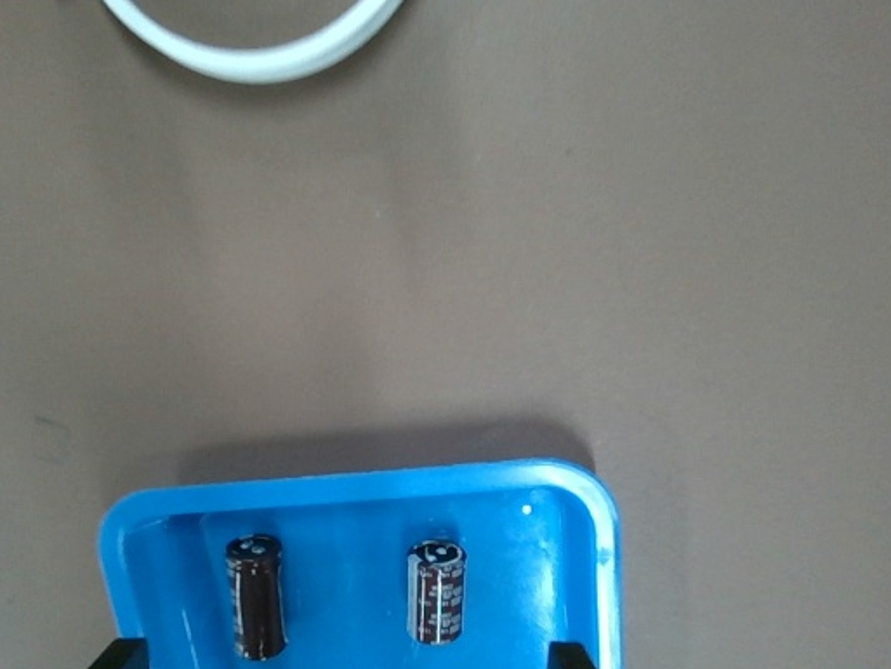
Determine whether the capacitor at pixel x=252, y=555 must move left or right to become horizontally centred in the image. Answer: right
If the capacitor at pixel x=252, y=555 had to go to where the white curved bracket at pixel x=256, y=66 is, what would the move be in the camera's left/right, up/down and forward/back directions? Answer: right 1.5 cm / up 21.7 cm / back 6.9 cm
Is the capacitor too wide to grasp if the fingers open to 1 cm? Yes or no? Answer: yes
